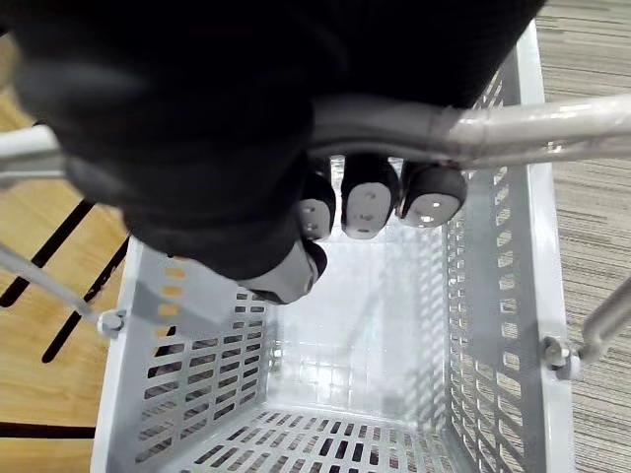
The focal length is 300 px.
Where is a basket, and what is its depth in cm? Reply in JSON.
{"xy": [406, 367], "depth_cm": 33.3}
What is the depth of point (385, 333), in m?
0.35
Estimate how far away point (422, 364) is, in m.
0.33
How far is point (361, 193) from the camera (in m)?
0.08
